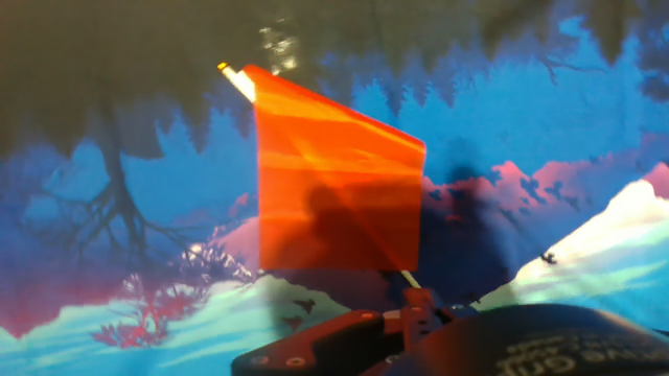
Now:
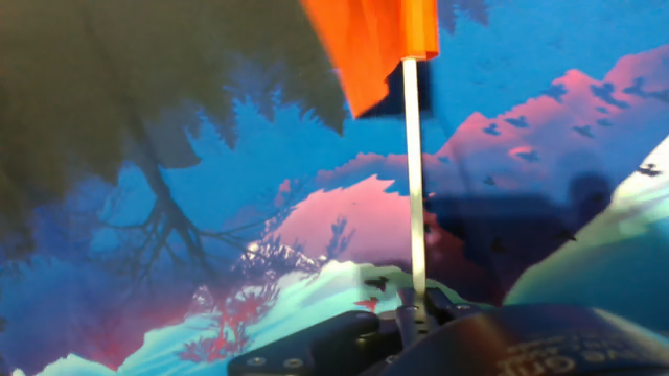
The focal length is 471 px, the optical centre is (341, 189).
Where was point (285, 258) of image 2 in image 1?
[225, 266]
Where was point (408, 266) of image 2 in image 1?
[337, 294]
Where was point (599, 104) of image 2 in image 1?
[523, 195]
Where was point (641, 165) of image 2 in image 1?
[544, 253]
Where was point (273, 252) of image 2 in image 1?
[214, 257]
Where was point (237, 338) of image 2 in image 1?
[157, 331]
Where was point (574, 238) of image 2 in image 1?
[478, 301]
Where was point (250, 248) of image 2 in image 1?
[193, 248]
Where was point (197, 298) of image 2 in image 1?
[126, 284]
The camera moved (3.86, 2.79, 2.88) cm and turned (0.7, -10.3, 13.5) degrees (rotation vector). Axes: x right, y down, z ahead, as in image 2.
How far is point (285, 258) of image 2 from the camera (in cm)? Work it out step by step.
Match in image 1: (225, 266)
Lens distortion: small
Without the rotation = (225, 266) rotated by (-0.7, 10.3, -13.5) degrees = (332, 285)
Parallax in x = 332 - 285 = 47 px
Pixels from centre = 332 - 341 = -9 px
Depth = (focal length * move right - pixels from centre * move ahead) / parallax = (471 * 3.86 - (-9) * 2.88) / 47 = (1818.06 - (-25.92)) / 47 = 1843.98 / 47 = 39.2 cm
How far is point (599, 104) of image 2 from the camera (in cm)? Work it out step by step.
Match in image 1: (523, 195)
Lens distortion: small
Without the rotation = (523, 195) rotated by (-0.7, 10.3, -13.5) degrees = (624, 144)
Parallax in y = 144 - 104 = 40 px
Pixels from centre = 144 - 189 = -45 px
Depth = (focal length * move down - pixels from centre * move ahead) / parallax = (471 * 2.79 - (-45) * 2.88) / 40 = (1314.09 - (-129.6)) / 40 = 1443.69 / 40 = 36.1 cm
